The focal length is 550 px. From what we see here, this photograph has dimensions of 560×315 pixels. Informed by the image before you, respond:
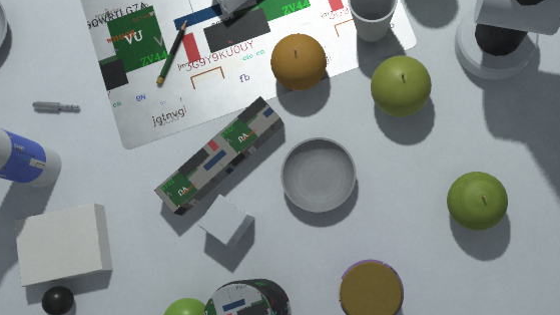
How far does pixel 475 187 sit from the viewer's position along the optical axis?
666 mm

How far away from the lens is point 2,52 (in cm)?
87.9

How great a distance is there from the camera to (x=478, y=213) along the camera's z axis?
2.170 feet

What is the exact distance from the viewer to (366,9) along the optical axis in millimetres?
789

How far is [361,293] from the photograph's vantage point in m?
0.582

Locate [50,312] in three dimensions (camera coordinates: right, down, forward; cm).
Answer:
(-30.1, 20.5, 75.1)

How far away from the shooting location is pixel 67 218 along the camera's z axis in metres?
0.776

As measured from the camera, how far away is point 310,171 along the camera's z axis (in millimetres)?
767

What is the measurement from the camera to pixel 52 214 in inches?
30.74

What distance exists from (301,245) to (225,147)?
16.7 cm

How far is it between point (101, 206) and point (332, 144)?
33.4 centimetres

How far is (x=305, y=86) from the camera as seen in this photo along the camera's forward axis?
0.753 metres

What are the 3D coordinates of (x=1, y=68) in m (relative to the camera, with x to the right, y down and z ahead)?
(-0.416, -0.132, 0.873)

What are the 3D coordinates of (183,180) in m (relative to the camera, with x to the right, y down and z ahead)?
(-0.128, 0.031, 0.755)
